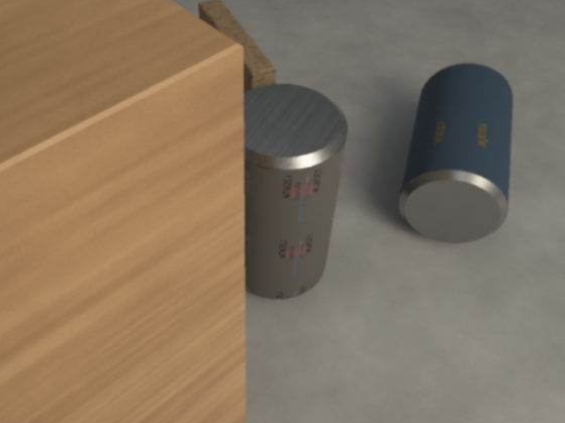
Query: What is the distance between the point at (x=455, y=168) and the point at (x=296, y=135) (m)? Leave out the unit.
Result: 0.121
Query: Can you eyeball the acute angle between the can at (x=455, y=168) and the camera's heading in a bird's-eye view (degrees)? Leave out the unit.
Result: 12
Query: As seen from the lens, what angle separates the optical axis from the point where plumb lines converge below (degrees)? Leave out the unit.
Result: 41
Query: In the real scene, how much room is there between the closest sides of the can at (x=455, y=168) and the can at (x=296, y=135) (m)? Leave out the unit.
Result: 0.052
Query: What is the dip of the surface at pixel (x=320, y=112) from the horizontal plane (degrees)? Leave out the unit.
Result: 0
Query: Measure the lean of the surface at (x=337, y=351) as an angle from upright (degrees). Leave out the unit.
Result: 90
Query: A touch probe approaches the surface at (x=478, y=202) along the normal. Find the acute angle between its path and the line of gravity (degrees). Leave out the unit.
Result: 90
